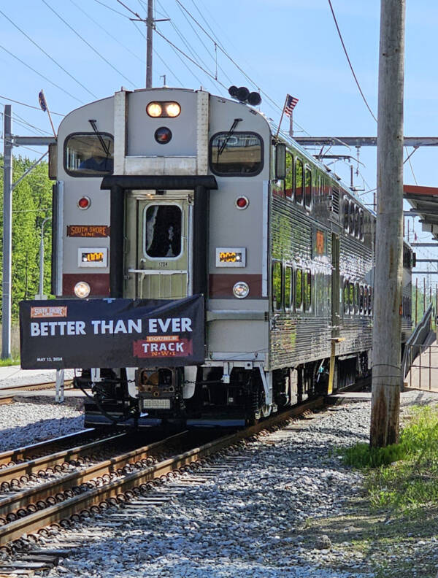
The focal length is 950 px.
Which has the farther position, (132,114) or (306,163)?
(306,163)

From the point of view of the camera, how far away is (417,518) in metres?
7.68

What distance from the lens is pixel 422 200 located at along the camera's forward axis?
13.2 meters

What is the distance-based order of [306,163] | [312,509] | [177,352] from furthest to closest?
[306,163] > [177,352] > [312,509]

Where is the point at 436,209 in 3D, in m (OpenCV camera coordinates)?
(3.32, -1.21, 14.45)

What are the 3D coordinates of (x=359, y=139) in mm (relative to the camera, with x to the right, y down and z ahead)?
(5030, -5344, 33844)

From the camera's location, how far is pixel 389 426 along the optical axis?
1145 centimetres

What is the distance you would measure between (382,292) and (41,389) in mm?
11396

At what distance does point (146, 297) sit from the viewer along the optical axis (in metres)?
11.8

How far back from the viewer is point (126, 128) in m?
11.8

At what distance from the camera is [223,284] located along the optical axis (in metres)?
11.6

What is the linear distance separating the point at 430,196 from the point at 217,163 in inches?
126

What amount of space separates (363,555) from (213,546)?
44.1 inches

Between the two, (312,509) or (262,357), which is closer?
(312,509)

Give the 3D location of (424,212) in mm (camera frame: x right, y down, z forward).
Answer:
(3196, -1186, 14703)

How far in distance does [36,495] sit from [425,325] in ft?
56.9

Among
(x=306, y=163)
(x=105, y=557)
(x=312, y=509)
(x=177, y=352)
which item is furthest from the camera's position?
(x=306, y=163)

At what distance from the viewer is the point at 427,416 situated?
1502 cm

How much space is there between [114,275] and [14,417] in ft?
15.6

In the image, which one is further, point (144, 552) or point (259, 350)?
point (259, 350)

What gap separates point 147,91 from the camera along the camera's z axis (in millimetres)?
11836

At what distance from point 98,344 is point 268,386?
2.24 m

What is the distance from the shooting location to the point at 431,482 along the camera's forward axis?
9.33m
